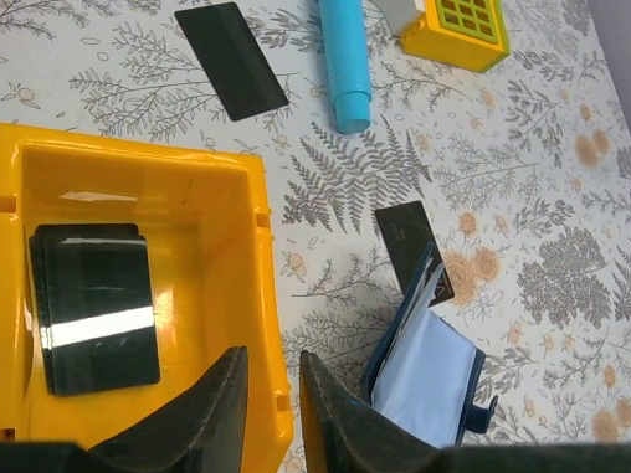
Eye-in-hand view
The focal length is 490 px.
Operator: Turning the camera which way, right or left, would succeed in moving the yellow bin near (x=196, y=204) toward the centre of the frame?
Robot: left
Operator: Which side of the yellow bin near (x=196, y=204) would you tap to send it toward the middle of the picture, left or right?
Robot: left
